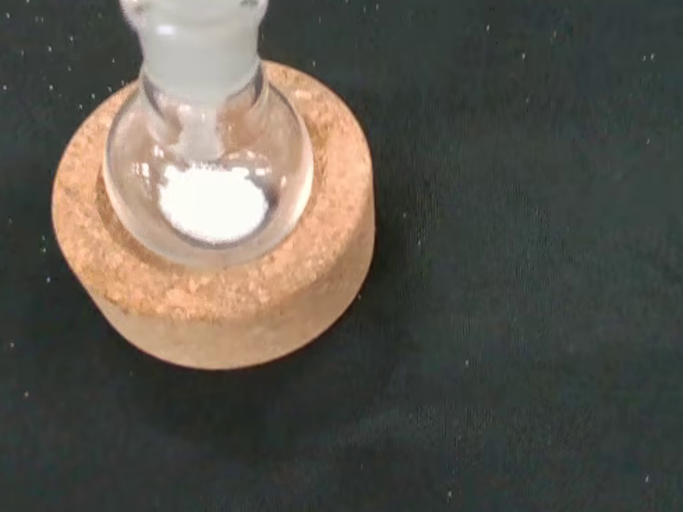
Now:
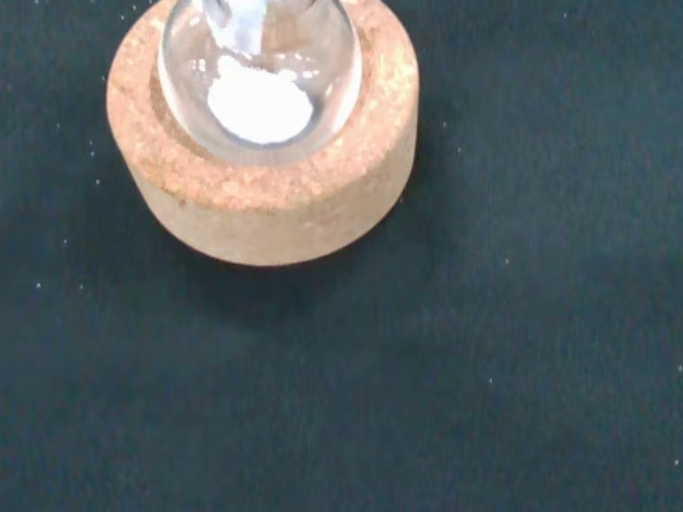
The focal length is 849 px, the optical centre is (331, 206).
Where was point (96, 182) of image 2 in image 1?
[47, 279]
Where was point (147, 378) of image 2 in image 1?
[90, 492]
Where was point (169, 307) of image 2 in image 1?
[116, 414]
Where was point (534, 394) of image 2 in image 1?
[494, 507]
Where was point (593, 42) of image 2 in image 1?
[557, 128]
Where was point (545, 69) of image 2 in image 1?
[508, 156]
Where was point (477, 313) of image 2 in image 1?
[436, 418]
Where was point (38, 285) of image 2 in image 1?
out of view
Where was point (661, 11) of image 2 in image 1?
[627, 95]
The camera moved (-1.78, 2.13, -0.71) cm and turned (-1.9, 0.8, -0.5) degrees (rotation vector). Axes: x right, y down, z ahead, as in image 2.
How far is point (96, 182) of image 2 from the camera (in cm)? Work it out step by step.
In image 1: (47, 279)
Lens distortion: small
With the camera's turn undone = (47, 279) rotated by (1.9, -0.8, 0.5) degrees = (34, 248)
Parallax in y = 248 - 182 = 66 px
Pixels from centre = 248 - 206 = 42 px
Depth = (focal length × move down - pixels from centre × move ahead) / parallax = (849 × 2.13 - 42 × (-0.71)) / 66 = (1808.37 - (-29.82)) / 66 = 1838.19 / 66 = 27.9 cm
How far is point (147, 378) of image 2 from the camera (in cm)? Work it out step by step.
In image 1: (90, 492)
Lens distortion: small
With the camera's turn undone = (90, 492) rotated by (1.9, -0.8, 0.5) degrees = (77, 460)
Parallax in y = 460 - 378 = 82 px
Pixels from centre = 460 - 206 = 254 px
Depth = (focal length × move down - pixels from centre × move ahead) / parallax = (849 × 2.13 - 254 × (-0.71)) / 82 = (1808.37 - (-180.34)) / 82 = 1988.71 / 82 = 24.3 cm
